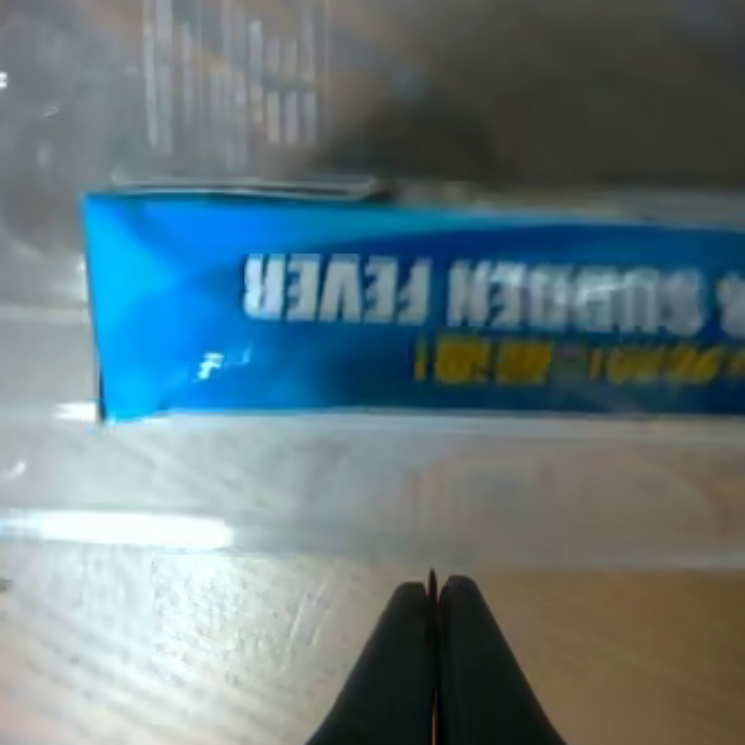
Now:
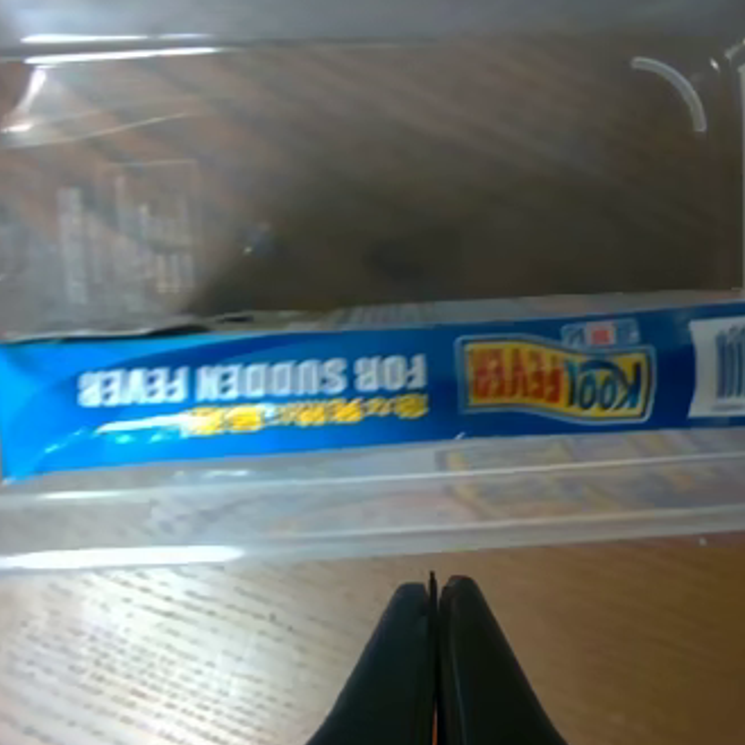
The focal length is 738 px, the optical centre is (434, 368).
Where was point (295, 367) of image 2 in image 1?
[617, 282]
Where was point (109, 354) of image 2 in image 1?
[293, 228]
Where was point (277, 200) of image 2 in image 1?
[435, 31]
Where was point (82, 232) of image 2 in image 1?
[172, 51]
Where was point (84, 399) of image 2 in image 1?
[254, 304]
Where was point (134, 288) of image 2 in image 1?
[236, 135]
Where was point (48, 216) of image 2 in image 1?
[128, 24]
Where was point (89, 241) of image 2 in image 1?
[180, 64]
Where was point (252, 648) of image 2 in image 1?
[344, 593]
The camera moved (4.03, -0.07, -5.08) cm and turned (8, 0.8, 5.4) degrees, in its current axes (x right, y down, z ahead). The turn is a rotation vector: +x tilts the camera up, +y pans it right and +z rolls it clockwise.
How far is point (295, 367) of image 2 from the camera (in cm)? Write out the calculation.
In image 1: (617, 282)
Lens distortion: small
With the camera's turn undone = (617, 282) rotated by (-8, -0.8, -5.4) degrees = (601, 369)
Disparity in x = 601 - 295 = 306 px
Pixels from centre = 601 - 434 = 167 px
Depth = (focal length * move right - pixels from centre * move ahead) / disparity = (738 * 4.03 - 167 * (-5.08)) / 306 = (2974.14 - (-848.36)) / 306 = 3822.5 / 306 = 12.5 cm
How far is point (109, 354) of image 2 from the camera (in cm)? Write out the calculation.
In image 1: (293, 228)
Lens distortion: small
With the camera's turn undone = (293, 228) rotated by (-8, -0.8, -5.4) degrees = (277, 346)
Disparity in x = 277 - 109 = 168 px
Pixels from centre = 277 - 434 = -157 px
Depth = (focal length * move right - pixels from centre * move ahead) / disparity = (738 * 4.03 - (-157) * (-5.08)) / 168 = (2974.14 - 797.56) / 168 = 2176.58 / 168 = 13.0 cm
